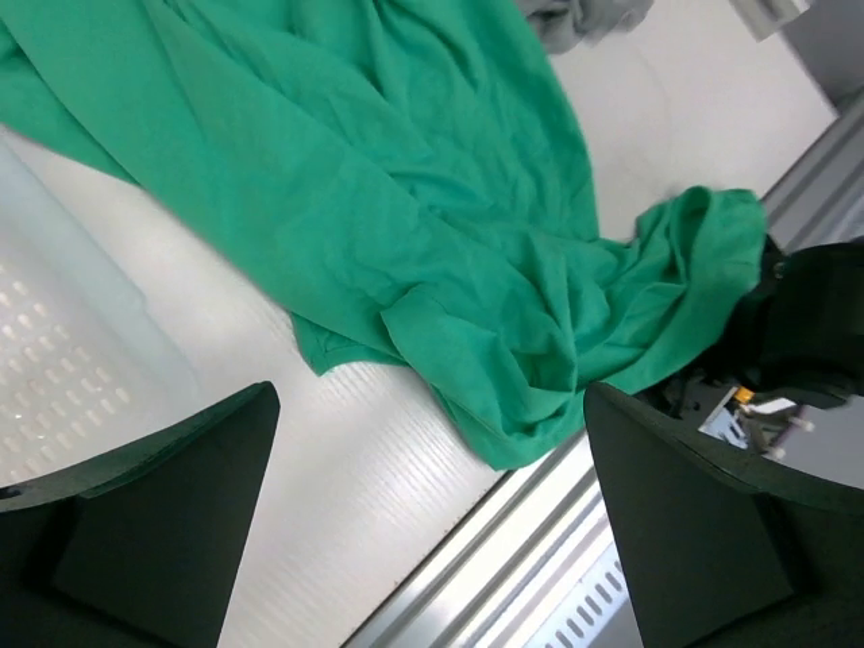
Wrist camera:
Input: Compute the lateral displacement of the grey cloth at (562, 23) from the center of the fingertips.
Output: 3.7 in to the right.
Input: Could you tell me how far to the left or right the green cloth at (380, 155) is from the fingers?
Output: 1.2 in to the left.
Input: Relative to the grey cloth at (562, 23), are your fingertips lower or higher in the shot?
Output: Lower.
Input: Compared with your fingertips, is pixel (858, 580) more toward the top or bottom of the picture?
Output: Bottom.
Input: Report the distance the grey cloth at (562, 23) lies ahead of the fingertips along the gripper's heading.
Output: Roughly 13.3 in.
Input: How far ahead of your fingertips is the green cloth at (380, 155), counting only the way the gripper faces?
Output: Roughly 7.6 in.
